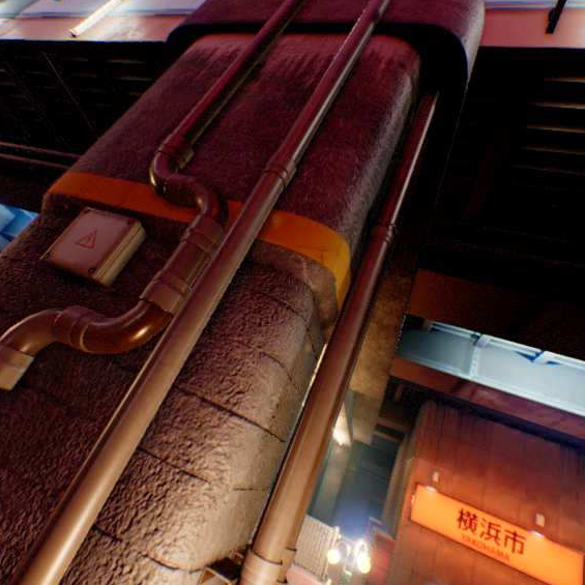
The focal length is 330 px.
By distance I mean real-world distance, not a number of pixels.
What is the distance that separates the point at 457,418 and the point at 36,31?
21575mm

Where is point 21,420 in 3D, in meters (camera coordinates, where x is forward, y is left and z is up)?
(2.17, 1.77, -0.84)

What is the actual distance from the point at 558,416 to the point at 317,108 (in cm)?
1253

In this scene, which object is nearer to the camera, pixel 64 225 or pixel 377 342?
pixel 64 225

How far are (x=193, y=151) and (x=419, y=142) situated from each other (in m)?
2.36

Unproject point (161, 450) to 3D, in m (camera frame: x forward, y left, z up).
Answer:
(1.93, 0.76, -0.92)

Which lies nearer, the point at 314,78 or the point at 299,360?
the point at 299,360

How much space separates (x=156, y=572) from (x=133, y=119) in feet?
13.6

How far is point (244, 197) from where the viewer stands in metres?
2.81

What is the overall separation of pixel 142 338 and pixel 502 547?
1893cm

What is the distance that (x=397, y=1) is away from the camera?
4.00 meters

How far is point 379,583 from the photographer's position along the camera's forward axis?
14.5 metres

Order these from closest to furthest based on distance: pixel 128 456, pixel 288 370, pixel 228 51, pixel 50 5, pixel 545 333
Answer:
pixel 128 456 < pixel 288 370 < pixel 228 51 < pixel 545 333 < pixel 50 5

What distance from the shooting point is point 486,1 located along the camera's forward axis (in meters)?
5.24

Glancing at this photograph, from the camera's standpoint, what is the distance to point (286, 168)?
2.53 meters

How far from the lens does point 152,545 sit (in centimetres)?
173

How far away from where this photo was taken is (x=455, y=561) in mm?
14310

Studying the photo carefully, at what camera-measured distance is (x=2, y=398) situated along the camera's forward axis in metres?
2.28

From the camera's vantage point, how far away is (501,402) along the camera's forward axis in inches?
444

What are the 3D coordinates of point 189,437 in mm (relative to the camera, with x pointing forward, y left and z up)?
(1957, 604, -854)

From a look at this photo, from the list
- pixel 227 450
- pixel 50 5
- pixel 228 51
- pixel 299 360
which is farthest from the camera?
pixel 50 5

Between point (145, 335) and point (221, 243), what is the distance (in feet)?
2.48

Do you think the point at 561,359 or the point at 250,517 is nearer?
the point at 250,517
